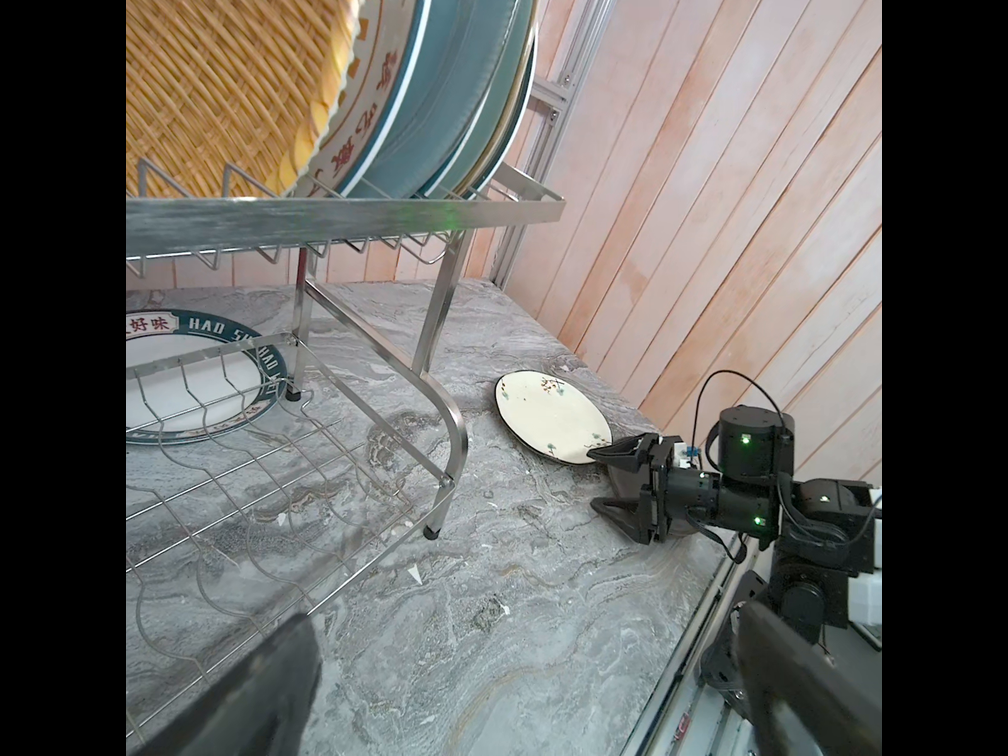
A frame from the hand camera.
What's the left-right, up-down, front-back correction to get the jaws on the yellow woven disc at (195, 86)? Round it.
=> 14 cm left; 12 cm up; 16 cm forward
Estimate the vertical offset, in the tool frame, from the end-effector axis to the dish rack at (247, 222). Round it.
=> 8 cm up
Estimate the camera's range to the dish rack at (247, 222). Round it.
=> 11 cm
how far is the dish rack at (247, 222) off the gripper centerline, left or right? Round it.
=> 7 cm left
